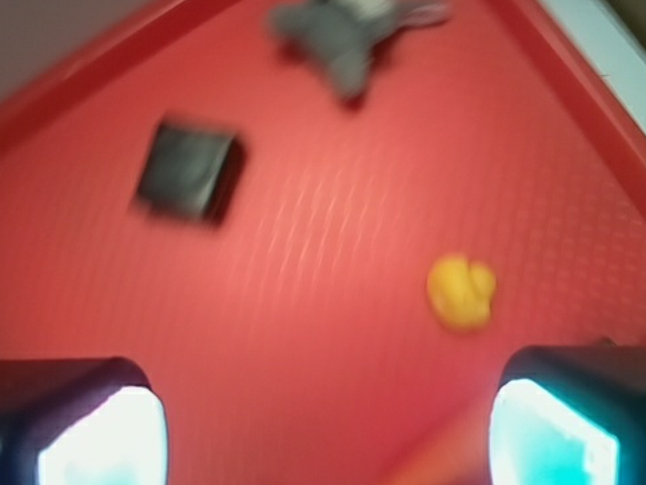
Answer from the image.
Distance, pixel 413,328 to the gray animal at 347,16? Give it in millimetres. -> 159 mm.
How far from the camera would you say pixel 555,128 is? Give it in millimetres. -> 226 mm.
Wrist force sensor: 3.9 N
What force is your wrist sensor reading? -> 3.9 N
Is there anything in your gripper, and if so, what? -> No, it looks empty.
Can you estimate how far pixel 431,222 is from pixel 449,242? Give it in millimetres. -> 13 mm.
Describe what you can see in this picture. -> A red tray holds a small yellow object, a dark block, a gray plush-looking toy and a blurry orange object, with two gripper fingers showing at the bottom edge.
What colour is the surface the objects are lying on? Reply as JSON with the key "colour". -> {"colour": "red"}
